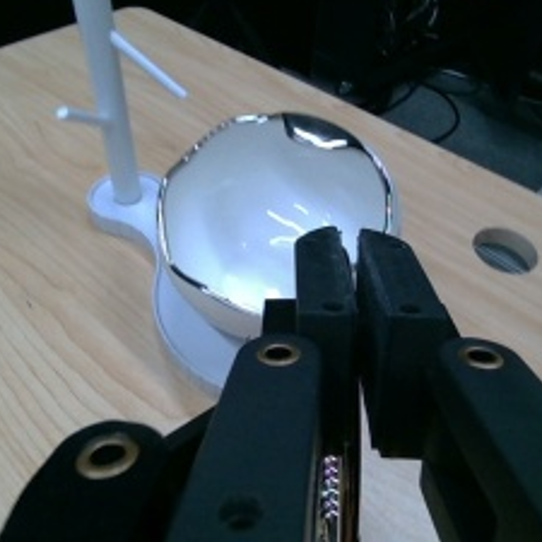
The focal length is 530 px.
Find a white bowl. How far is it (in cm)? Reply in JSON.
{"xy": [278, 177], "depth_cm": 30.3}
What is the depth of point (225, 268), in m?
0.275
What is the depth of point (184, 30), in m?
0.626
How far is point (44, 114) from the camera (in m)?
0.487
